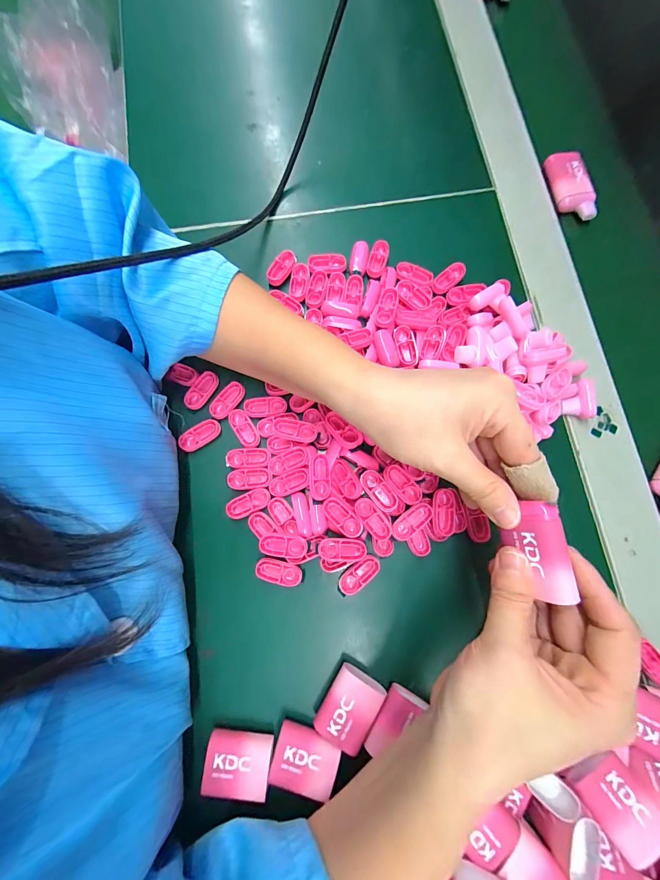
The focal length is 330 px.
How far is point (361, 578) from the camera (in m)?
0.24
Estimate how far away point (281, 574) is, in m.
0.24
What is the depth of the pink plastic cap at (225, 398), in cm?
26.7
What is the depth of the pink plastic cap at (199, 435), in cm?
26.3
